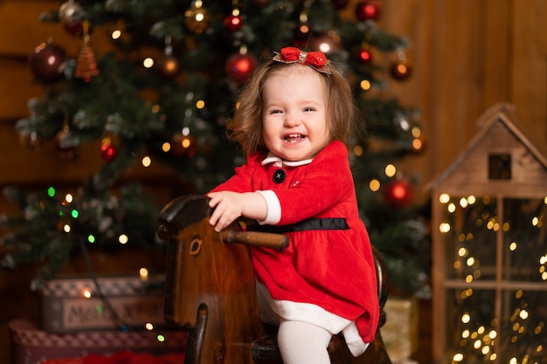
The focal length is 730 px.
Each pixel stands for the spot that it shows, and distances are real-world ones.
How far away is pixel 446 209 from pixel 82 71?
1.11 meters

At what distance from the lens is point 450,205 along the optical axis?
206 cm

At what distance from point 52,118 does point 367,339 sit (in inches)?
49.5

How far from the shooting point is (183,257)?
116 cm

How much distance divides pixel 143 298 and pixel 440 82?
1760 mm

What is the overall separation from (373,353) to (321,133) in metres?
0.46

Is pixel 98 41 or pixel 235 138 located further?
pixel 98 41

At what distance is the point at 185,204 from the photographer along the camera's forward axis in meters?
1.17

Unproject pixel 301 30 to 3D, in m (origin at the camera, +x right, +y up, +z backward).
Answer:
(0.08, 0.44, -2.13)

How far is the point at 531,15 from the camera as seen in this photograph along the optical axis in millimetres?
2943

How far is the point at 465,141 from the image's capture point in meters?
3.22

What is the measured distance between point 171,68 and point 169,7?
19 cm

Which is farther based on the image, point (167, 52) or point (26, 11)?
point (26, 11)

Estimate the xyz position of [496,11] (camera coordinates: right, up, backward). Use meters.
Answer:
(0.94, 0.72, -3.08)

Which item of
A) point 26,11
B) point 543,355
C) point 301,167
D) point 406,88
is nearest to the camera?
point 301,167

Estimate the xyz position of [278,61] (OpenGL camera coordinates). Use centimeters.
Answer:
(1, 25, -150)

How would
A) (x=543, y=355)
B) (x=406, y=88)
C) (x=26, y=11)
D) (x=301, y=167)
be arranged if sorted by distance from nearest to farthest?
(x=301, y=167) → (x=543, y=355) → (x=26, y=11) → (x=406, y=88)

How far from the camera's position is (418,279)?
2.30 meters

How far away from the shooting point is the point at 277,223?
134 centimetres

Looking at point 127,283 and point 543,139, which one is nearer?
point 127,283

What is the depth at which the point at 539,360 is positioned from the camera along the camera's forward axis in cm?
191

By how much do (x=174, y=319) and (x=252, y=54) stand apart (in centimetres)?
116

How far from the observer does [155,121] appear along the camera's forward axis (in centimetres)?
211
